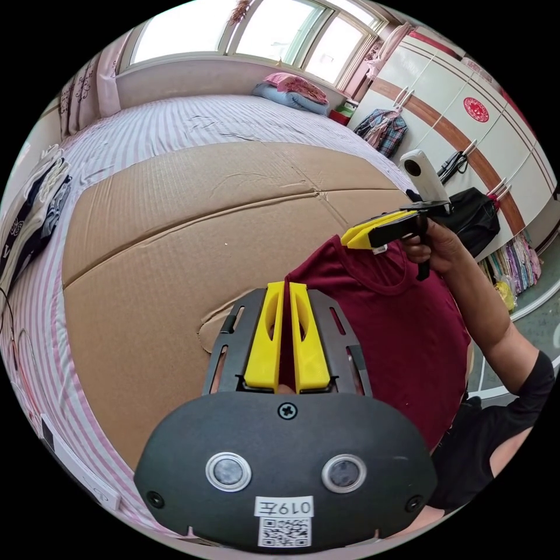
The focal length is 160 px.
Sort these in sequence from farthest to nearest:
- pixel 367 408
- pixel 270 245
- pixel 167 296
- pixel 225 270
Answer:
pixel 270 245, pixel 225 270, pixel 167 296, pixel 367 408

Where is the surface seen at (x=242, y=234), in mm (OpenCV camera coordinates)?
(-68, -85, 269)

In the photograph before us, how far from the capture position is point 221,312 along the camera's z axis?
20.9cm

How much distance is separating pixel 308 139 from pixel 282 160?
1.629 ft

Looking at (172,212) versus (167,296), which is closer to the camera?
(167,296)

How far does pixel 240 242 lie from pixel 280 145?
48.7 centimetres

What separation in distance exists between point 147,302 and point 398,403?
17.69 inches

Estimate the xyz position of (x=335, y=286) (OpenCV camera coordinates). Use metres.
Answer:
(0.092, 0.003, 0.274)

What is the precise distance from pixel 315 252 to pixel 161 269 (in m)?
0.251

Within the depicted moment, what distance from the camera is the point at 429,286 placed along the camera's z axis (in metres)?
0.382

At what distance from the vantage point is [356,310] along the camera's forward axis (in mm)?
266

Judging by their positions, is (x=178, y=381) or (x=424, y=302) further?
(x=424, y=302)

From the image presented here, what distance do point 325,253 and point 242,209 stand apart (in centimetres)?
17.9

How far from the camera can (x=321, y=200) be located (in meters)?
0.384

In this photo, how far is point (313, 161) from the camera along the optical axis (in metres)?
0.486

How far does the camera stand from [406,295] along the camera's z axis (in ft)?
1.064

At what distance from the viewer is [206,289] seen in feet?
0.704

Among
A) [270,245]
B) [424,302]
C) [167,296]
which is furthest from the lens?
[424,302]

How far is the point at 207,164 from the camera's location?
32.0 centimetres

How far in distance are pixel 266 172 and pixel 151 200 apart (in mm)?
280

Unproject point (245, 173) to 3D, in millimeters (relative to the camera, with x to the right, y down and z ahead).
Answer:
(-89, -270, 343)

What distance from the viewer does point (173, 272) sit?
0.208m

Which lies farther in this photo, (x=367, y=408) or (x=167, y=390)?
(x=167, y=390)
